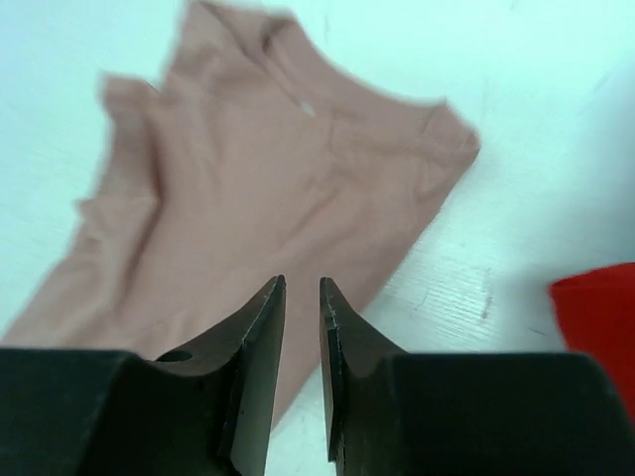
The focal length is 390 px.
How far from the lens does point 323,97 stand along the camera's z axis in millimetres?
280

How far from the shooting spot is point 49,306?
12.15 inches

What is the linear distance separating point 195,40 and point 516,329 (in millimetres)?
317

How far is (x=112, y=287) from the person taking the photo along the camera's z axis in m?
0.30

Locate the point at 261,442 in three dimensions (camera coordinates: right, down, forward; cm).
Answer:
(-1.3, 4.7, 9.2)

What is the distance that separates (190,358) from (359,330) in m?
0.04

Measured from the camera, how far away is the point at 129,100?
1.036 feet

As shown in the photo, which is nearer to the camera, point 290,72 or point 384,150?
point 384,150

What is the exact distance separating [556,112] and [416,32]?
10.9cm

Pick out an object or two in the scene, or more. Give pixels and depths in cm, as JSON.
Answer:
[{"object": "shirt", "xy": [288, 198], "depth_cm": 27.8}]

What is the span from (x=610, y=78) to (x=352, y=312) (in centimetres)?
25.0

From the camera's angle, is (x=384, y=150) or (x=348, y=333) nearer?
(x=348, y=333)

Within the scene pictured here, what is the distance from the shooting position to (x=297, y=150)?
0.922 feet

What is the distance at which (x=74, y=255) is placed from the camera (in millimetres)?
305

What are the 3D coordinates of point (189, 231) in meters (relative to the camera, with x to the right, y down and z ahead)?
(-0.097, -0.009, 0.292)

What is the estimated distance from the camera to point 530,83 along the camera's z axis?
9.88 inches

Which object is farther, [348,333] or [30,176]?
[30,176]

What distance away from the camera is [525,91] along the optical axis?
0.25 metres
